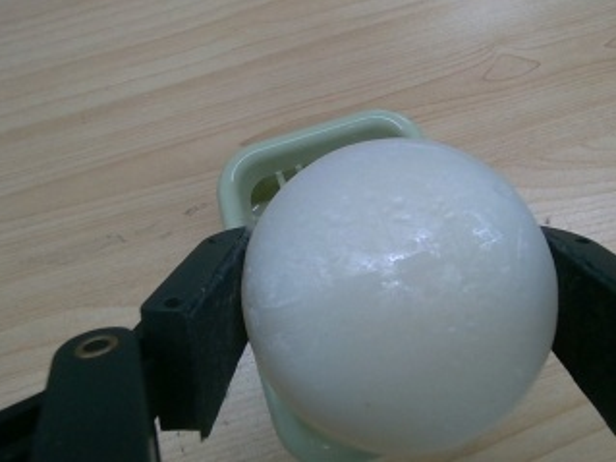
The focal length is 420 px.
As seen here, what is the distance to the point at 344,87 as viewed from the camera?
0.690ft

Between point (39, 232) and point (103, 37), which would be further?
point (103, 37)

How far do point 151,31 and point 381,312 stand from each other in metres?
0.227

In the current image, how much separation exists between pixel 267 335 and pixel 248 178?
0.103 m

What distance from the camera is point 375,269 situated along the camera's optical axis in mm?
71

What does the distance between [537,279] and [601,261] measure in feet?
0.044

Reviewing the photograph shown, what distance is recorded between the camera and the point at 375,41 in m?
0.217

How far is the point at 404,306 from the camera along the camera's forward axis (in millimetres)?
69

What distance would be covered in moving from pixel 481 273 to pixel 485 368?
0.053 feet

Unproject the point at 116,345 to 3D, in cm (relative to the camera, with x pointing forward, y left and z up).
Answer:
(6.8, 2.9, -1.8)

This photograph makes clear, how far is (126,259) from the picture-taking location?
19.4cm

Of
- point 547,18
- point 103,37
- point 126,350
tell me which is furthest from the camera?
point 103,37

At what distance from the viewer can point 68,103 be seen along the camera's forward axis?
0.739 feet

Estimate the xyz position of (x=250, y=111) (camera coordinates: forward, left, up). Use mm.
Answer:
(212, 28, 60)

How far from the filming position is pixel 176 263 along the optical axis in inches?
7.52

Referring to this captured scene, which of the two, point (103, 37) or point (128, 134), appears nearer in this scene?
point (128, 134)

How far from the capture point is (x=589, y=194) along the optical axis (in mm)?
178

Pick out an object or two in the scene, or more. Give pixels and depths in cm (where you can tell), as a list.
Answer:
- pale green basket [325,151]
- white ball [400,296]: 6.9 cm
- wooden table [84,115]: 22.2 cm
